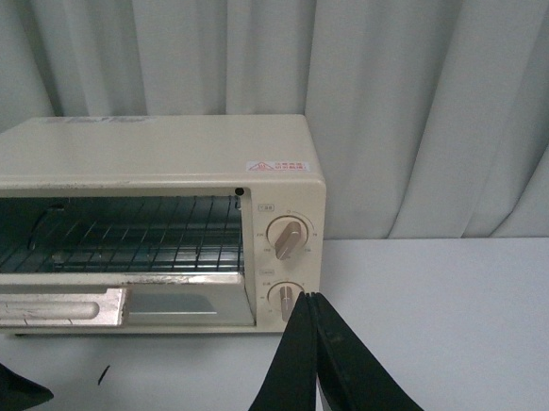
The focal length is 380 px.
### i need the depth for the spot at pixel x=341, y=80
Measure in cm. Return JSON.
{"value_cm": 45.6}

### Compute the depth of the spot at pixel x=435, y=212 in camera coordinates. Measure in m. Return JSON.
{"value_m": 0.554}

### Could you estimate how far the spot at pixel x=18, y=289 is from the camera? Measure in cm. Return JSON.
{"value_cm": 25.0}

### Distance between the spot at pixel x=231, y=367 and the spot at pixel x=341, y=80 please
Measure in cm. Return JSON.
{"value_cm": 34.9}

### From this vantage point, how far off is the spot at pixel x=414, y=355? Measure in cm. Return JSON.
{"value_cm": 40.1}

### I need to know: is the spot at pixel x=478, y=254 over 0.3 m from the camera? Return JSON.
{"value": true}

